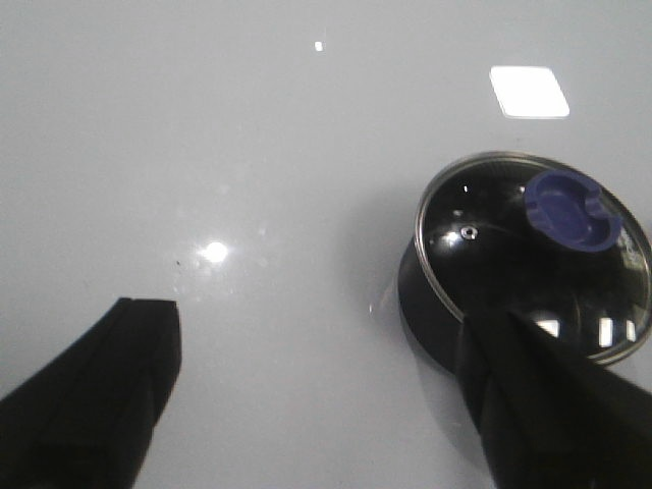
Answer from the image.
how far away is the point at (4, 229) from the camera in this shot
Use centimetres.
41.3 centimeters
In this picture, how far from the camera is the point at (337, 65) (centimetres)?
56.6 centimeters
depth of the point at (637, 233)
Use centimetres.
37.1 centimeters
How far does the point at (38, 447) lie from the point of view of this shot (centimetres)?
6.7 centimeters
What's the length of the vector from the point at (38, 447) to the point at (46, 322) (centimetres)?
35.6 centimeters
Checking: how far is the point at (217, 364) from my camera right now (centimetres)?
37.2 centimeters
